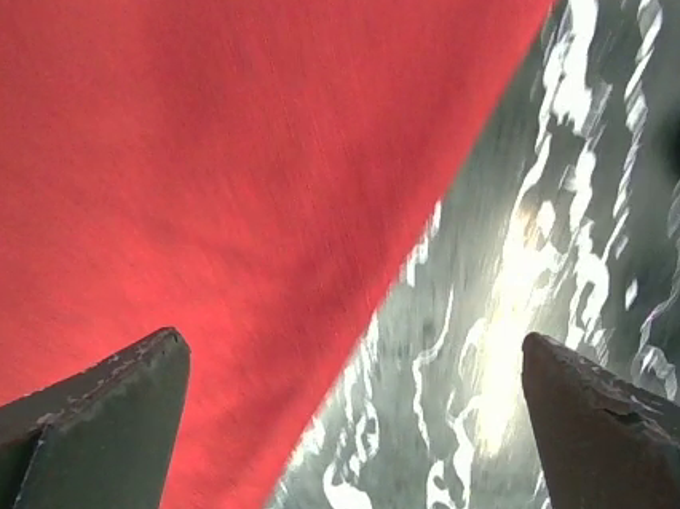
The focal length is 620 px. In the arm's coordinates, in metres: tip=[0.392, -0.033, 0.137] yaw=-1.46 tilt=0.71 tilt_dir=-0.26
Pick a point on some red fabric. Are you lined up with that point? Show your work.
Red fabric: pixel (189, 104)
Spot straight below the gripper: (273, 251)
Offset right in the picture: about -0.033 m
Offset up in the picture: about 0.060 m
Picture right, in the arm's axes = (cos(yaw), sin(yaw)) = (cos(-1.46), sin(-1.46)) = (0.111, -0.994)
Picture up, in the arm's axes = (-sin(yaw), cos(yaw)) = (0.994, 0.111)
Move = offset right * picture right + offset up * picture up = -0.033 * (0.111, -0.994) + 0.060 * (0.994, 0.111) = (0.056, 0.039) m
New position = tip + move = (0.392, -0.033) + (0.056, 0.039) = (0.448, 0.006) m
Length of the move = sqrt(0.056^2 + 0.039^2) = 0.068 m
Lined up (within 0.02 m)? 0.068 >= 0.02, so no
